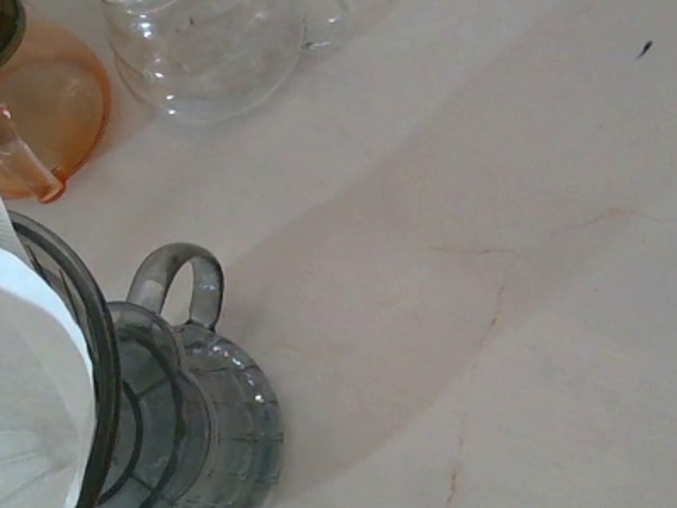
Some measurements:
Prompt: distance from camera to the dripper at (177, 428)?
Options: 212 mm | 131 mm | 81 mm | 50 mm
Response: 212 mm

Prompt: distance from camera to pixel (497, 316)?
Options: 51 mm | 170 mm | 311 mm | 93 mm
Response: 311 mm

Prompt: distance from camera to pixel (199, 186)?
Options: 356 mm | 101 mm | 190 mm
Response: 356 mm

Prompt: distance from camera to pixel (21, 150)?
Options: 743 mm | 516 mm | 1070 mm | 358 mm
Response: 358 mm

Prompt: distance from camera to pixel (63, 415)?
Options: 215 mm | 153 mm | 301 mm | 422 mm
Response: 215 mm

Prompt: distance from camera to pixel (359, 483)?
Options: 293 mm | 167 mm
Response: 293 mm

